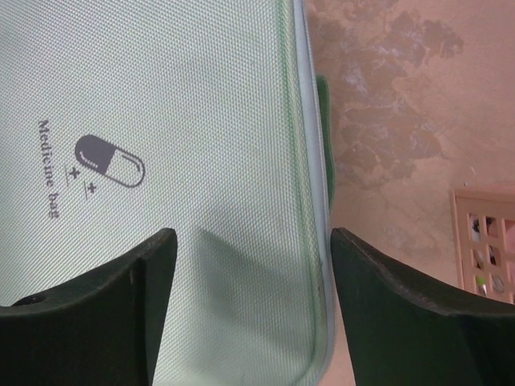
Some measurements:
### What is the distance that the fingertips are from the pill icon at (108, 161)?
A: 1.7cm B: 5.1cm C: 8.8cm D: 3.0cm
C: 8.8cm

